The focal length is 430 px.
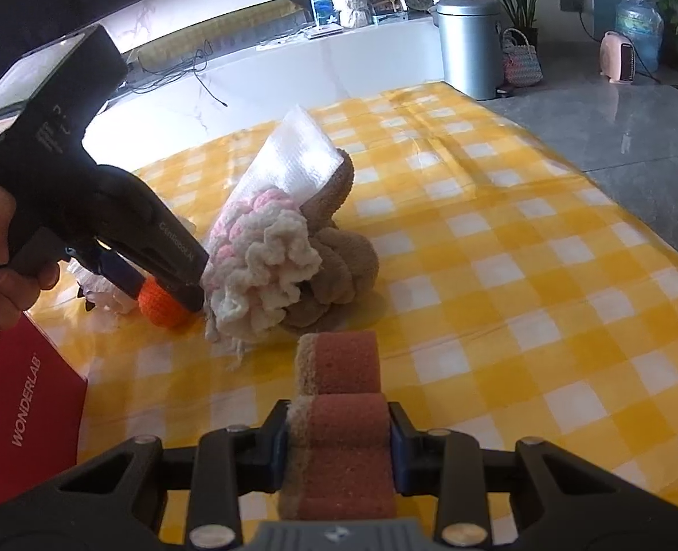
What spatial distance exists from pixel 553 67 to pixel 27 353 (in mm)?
2252

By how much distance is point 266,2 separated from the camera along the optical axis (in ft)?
5.205

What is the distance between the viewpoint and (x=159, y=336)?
11.92 inches

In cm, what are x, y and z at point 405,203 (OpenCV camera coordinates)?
(5.7, -6.2, 36.3)

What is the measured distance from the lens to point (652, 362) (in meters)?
0.205

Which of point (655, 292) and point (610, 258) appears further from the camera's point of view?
point (610, 258)

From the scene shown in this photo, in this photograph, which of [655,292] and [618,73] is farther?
[618,73]

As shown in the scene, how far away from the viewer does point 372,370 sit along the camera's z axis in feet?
0.477

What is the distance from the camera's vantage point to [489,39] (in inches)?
54.23

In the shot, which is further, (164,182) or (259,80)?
(259,80)

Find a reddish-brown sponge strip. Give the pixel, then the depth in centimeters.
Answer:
(341, 429), 11.6 centimeters

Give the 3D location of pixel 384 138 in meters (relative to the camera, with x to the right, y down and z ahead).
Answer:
(0.050, -0.154, 0.463)

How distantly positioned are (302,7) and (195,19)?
0.469m

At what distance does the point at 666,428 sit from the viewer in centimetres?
17.2

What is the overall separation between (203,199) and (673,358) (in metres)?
0.442

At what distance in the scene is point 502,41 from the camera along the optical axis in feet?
4.910

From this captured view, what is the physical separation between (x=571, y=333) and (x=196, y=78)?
1649mm

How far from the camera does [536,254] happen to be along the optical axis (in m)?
0.289
